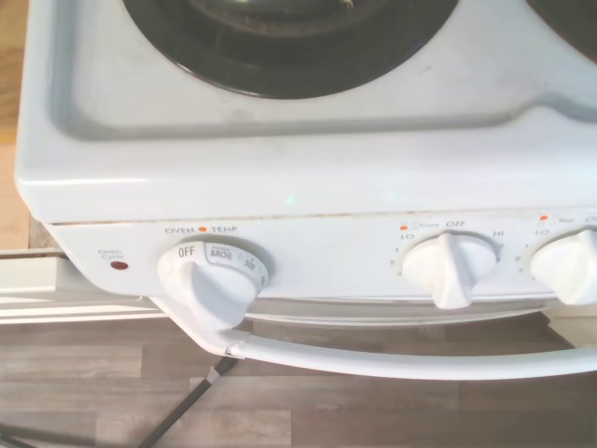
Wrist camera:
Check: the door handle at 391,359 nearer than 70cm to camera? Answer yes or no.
Yes

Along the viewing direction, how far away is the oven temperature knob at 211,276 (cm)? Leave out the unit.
29.2

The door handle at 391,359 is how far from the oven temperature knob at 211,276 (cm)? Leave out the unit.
15.8

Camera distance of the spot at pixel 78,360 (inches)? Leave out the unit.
47.4

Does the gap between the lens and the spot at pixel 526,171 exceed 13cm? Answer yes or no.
Yes

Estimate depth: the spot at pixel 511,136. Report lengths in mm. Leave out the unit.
259

